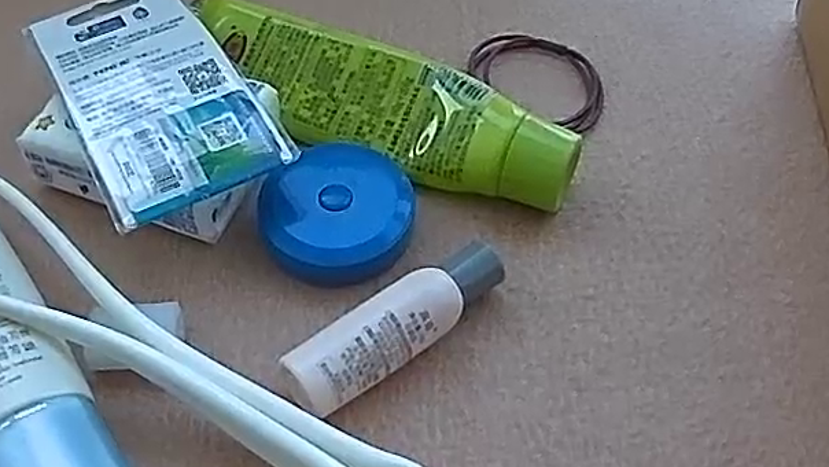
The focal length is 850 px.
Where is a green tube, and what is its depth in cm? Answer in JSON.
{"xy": [448, 129], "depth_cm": 27.2}
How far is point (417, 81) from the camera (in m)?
0.283
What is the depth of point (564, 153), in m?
0.256
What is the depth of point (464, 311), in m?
0.254
